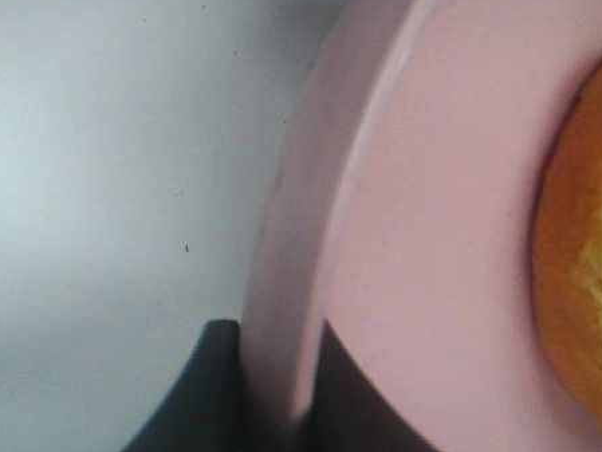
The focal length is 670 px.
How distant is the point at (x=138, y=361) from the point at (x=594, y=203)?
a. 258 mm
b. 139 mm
b
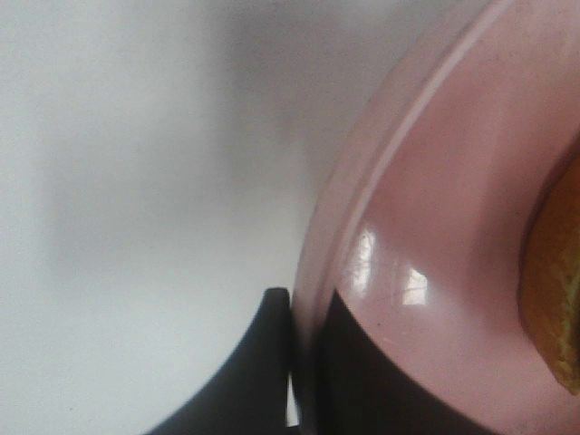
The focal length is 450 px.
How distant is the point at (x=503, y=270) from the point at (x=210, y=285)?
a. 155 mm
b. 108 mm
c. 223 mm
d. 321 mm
b
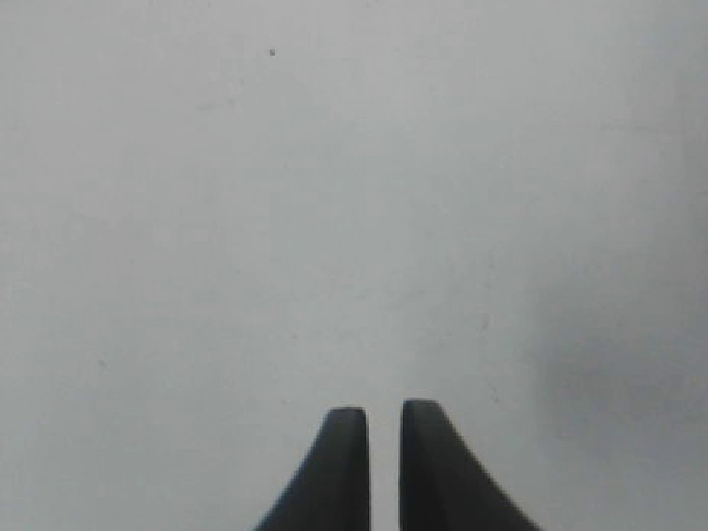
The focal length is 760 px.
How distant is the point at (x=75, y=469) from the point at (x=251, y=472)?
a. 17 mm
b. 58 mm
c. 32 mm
b
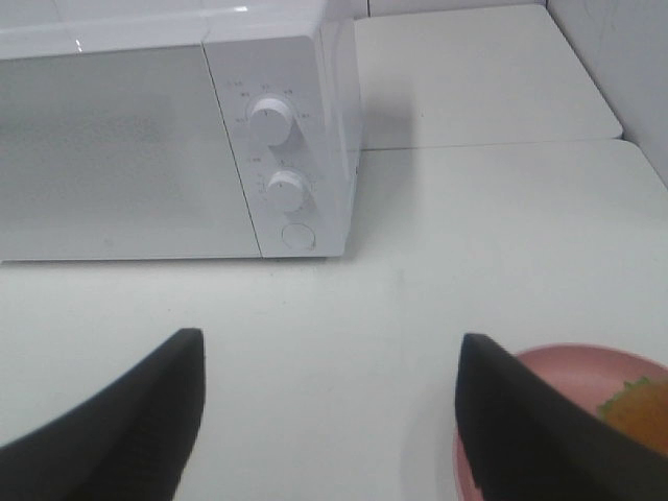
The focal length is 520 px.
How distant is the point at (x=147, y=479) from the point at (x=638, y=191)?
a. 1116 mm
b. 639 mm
b
